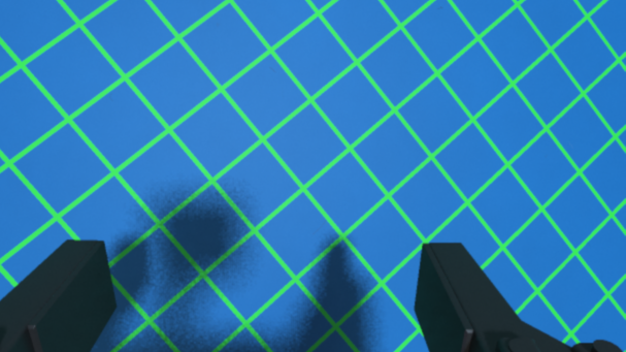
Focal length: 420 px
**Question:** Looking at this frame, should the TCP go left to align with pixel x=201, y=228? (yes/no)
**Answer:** Yes.

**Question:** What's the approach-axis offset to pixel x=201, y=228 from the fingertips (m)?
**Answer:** Close to 0.078 meters.

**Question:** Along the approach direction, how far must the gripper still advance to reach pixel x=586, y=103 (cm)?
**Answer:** 14.0 centimeters more.

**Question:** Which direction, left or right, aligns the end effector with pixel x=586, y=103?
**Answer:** Right!

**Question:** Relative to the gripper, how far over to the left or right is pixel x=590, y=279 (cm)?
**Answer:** Best guess: 17.4 centimeters right.

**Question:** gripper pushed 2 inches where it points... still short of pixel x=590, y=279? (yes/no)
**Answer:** Yes.

